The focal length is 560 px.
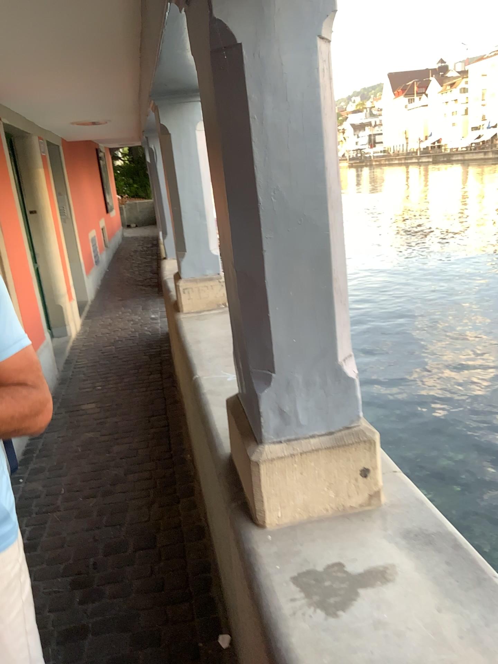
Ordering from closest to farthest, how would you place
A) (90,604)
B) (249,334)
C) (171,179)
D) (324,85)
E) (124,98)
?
(324,85), (249,334), (90,604), (171,179), (124,98)

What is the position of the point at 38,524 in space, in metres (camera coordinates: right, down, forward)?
(-0.94, 0.86, 2.48)

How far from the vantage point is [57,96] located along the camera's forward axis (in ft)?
12.6

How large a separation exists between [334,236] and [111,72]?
2825 mm

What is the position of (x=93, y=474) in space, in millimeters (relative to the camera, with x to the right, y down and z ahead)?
(-809, 747, 2869)

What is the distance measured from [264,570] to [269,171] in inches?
29.5

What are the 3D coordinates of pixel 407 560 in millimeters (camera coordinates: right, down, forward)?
(295, 432, 1043)

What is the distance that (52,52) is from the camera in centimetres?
273

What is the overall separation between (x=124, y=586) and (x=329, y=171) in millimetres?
1723

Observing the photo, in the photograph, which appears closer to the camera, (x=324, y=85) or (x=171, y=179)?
(x=324, y=85)

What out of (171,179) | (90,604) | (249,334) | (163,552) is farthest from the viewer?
(171,179)

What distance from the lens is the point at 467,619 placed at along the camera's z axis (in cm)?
90

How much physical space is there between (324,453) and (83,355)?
4.09m

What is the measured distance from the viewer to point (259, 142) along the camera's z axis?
1.00 meters

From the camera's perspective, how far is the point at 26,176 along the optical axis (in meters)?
4.31

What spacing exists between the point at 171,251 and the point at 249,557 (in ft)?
7.36

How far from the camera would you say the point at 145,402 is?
3764 millimetres

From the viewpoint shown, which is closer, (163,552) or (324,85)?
(324,85)

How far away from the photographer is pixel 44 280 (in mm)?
4684

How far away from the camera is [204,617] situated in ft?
6.15

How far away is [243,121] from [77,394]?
338 centimetres

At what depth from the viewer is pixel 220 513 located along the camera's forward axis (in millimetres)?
1587

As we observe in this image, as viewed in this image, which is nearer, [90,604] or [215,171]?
[215,171]
